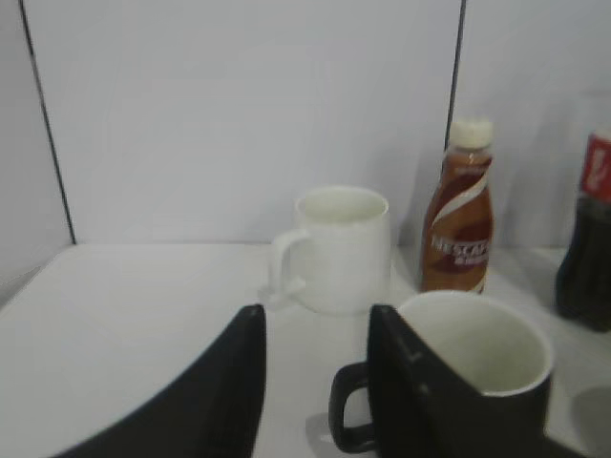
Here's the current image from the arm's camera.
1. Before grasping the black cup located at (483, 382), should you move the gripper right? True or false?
true
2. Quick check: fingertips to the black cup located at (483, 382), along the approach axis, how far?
Estimated 11.4 centimetres.
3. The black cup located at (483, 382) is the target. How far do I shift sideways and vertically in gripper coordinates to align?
It's 9.6 centimetres to the right and 10.7 centimetres down.
